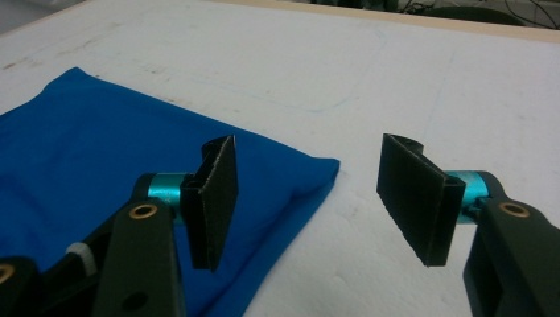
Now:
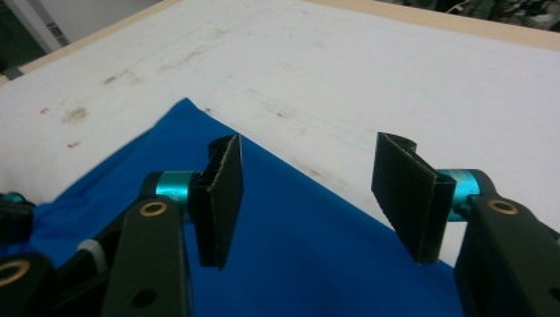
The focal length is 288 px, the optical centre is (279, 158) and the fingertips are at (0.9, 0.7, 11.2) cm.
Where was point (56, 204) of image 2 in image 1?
out of view
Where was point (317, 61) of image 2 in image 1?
[189, 37]
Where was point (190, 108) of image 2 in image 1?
[79, 74]
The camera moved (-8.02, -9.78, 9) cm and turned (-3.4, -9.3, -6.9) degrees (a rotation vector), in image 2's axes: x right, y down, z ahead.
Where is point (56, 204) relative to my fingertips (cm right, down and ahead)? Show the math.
Match in image 1: out of view, so can't triangulate
Estimated depth ≈ 23.0 cm
Right of the camera ≈ -18.0 cm
Down from the camera ≈ 3.7 cm
Offset = (right, down, depth) - fingertips = (-18.0, 3.7, 23.0) - (0.9, 0.7, 11.2) = (-18.9, 3.0, 11.8) cm
Would closing now pinch that exact spot? no
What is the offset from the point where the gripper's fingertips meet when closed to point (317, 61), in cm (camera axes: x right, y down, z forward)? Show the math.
Match in image 1: (189, 37)
Lens distortion: small
With the camera's turn undone = (189, 37) rotated by (3.4, 9.3, 6.9) degrees = (252, 14)
Parallax in x = 252 - 317 = -65 px
Pixels from centre = 252 - 279 = -27 px
Depth = (focal length × move right - pixels from centre × move ahead) / parallax = (288 × (-8.02) - (-27) × 9) / (-65) = (-2309.76 - (-243)) / (-65) = -2066.76 / (-65) = 31.8 cm
Right of the camera = (x - centre x) × depth / focal length = (317 - 279) × 31.8 / 288 = 4.2 cm
Down from the camera = (y - centre y) × depth / focal length = (61 - 158) × 31.8 / 288 = -10.7 cm
Offset = (right, down, depth) - fingertips = (4.2, -10.7, 31.8) - (0.9, 0.7, 11.2) = (3.3, -11.4, 20.6) cm
Would closing now pinch that exact spot? no
